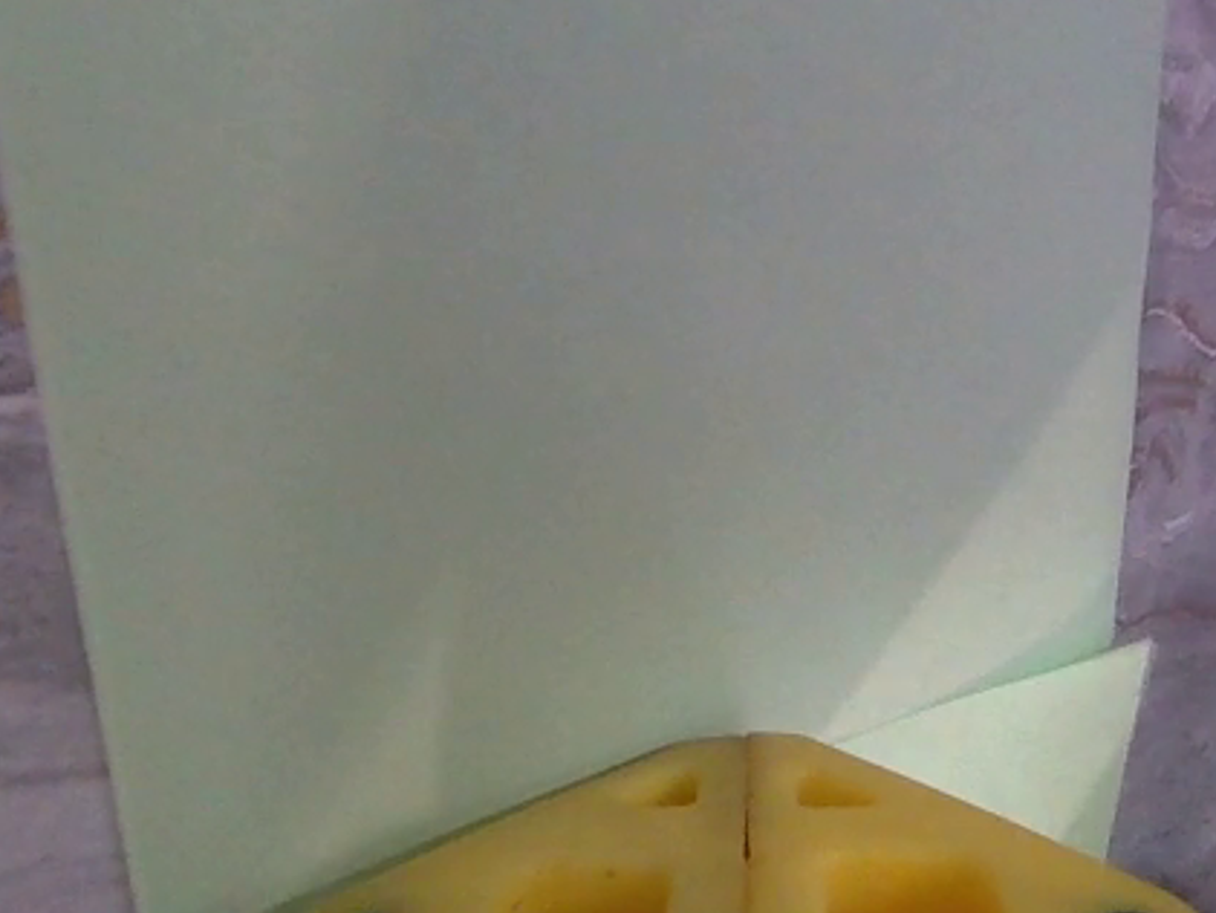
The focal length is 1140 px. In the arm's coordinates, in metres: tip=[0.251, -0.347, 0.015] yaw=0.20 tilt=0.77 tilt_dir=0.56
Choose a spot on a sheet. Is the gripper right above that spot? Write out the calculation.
Sheet: pixel (564, 197)
Where the gripper would land: (725, 793)
Offset right in the picture ≈ -0.015 m
Offset up in the picture ≈ 0.049 m
Picture right, in the arm's axes = (cos(yaw), sin(yaw)) = (cos(0.20), sin(0.20)) = (0.980, 0.199)
Picture up, in the arm's axes = (-sin(yaw), cos(yaw)) = (-0.199, 0.980)
Move = offset right * picture right + offset up * picture up = -0.015 * (0.980, 0.199) + 0.049 * (-0.199, 0.980) = (-0.024, 0.045) m
Target = tip + move = (0.251, -0.347) + (-0.024, 0.045) = (0.227, -0.302) m
Length of the move = sqrt((-0.024)^2 + 0.045^2) = 0.051 m
Lined up (within 0.02 m)? 0.051 >= 0.02, so no
